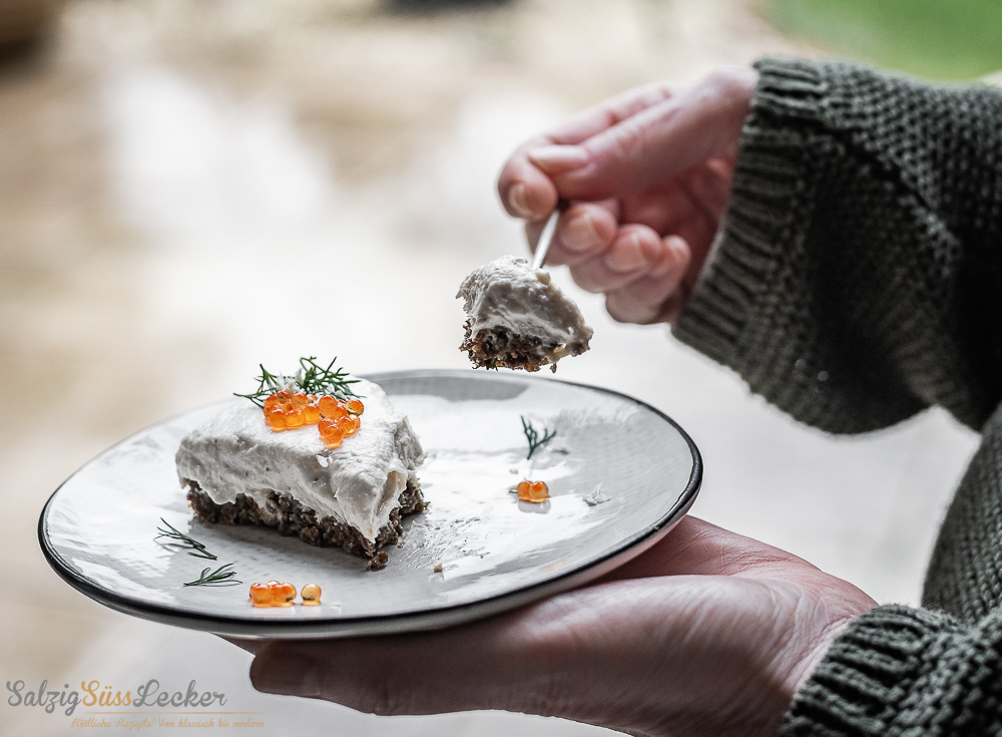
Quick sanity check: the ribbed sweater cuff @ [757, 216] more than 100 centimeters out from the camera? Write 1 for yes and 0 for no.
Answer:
0
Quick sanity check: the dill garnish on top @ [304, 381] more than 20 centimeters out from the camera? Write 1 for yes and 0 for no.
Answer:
1
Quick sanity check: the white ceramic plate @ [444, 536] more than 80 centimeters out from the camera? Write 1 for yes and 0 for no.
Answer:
0
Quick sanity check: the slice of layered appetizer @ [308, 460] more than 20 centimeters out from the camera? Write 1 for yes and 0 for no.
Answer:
1
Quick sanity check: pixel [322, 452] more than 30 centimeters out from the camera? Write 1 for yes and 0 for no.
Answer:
1
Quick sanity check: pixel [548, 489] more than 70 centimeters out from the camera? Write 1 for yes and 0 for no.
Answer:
0
